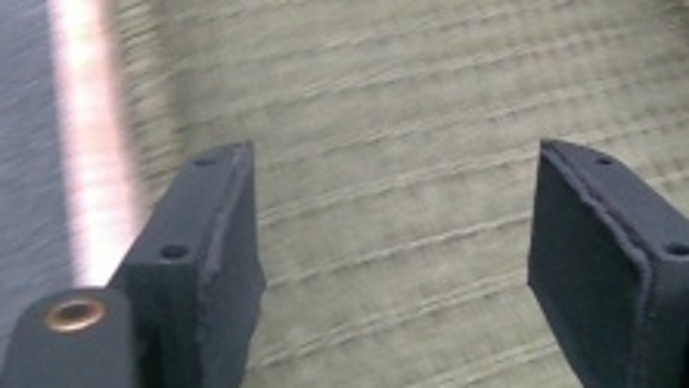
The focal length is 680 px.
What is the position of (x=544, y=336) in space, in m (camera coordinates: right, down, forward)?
(0.072, 0.051, 0.248)

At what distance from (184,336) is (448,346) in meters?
0.179

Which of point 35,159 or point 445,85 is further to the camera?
point 35,159

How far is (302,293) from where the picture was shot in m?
0.242

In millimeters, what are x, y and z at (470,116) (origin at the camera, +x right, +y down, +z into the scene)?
(54, -34, 291)

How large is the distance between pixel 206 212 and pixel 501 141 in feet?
0.723

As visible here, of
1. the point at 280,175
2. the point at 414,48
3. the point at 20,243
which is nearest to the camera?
the point at 280,175

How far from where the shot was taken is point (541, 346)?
0.807 feet

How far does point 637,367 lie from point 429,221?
0.619 feet

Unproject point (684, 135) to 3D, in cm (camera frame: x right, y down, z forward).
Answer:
(15.1, -2.7, 30.1)

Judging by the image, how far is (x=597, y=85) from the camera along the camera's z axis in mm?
309

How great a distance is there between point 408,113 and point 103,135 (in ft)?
0.410

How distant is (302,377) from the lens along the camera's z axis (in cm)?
22.8

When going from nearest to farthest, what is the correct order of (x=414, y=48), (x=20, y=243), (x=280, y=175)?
(x=280, y=175) < (x=414, y=48) < (x=20, y=243)

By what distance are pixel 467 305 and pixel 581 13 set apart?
0.170 m

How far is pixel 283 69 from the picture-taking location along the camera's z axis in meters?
0.290

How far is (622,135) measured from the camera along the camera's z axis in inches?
11.69

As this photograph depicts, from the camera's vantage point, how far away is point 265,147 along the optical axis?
0.885ft

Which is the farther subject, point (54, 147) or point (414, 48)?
point (54, 147)

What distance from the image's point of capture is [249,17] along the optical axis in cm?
30.2

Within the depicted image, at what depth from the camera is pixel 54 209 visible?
958mm

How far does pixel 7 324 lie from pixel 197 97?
73.5 centimetres
